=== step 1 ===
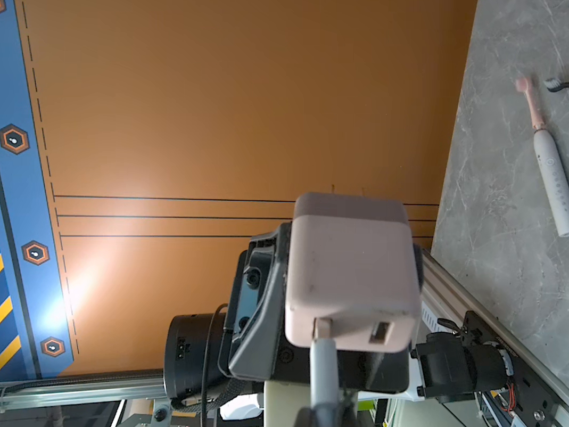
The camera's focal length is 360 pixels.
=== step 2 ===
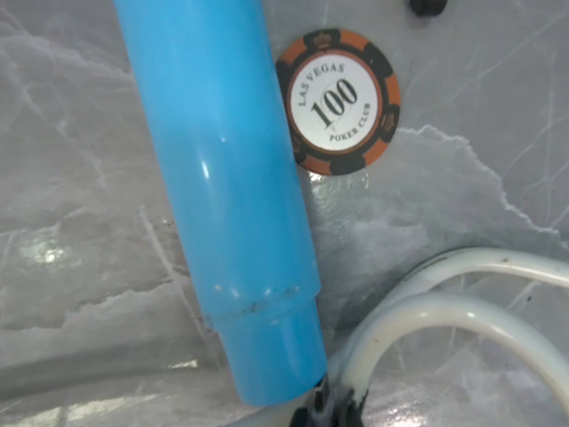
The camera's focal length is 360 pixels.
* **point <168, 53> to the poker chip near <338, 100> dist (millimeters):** 47
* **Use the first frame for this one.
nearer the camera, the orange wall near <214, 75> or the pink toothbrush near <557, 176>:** pink toothbrush
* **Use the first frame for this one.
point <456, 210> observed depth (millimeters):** 656
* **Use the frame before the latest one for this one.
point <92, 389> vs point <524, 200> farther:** point <92, 389>
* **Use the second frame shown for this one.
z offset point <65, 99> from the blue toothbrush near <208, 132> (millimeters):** 29
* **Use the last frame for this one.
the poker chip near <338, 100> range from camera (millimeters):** 106
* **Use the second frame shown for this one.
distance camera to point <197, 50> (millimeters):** 80
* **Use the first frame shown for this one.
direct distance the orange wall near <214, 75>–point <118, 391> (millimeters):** 640
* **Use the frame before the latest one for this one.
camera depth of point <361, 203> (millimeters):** 120
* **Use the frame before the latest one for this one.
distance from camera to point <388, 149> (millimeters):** 723
